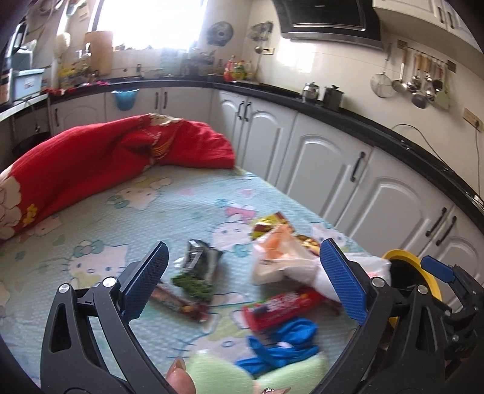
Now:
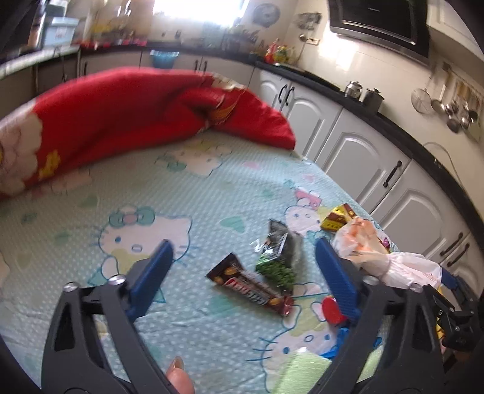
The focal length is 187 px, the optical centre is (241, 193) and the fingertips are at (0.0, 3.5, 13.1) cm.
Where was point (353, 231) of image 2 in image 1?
[273, 239]
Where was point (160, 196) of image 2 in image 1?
[108, 230]
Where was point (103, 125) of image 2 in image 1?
[64, 178]
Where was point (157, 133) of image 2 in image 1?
[107, 177]
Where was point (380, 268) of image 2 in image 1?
[307, 274]
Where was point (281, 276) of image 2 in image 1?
[194, 288]
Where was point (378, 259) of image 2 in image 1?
[299, 266]
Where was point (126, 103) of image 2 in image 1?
[78, 157]
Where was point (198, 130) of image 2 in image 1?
[144, 168]
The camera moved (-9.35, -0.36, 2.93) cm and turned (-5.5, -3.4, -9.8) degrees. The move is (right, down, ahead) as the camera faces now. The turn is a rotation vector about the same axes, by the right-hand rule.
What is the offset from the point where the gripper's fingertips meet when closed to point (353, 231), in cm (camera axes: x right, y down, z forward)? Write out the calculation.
Same point in image 1: (273, 239)
Lens distortion: too large to triangulate
Depth ≈ 19.3 cm
Right of the camera ≈ 13.5 cm
Down from the camera ≈ 4.6 cm
Offset = (right, down, depth) − fingertips = (13.5, 4.6, 19.3) − (0.0, 3.5, 13.1) = (13.5, 1.1, 6.2) cm
Is that point where the fingertips would close? no
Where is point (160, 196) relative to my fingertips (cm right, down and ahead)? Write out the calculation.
Same point in image 1: (108, 230)
Lens distortion: too large to triangulate
Depth ≈ 20.7 cm
Right of the camera ≈ -9.6 cm
Down from the camera ≈ 0.4 cm
Offset = (right, down, depth) − fingertips = (-9.6, 0.4, 20.7) − (0.0, 3.5, 13.1) = (-9.6, -3.1, 7.6) cm
Is that point where the fingertips would close? no
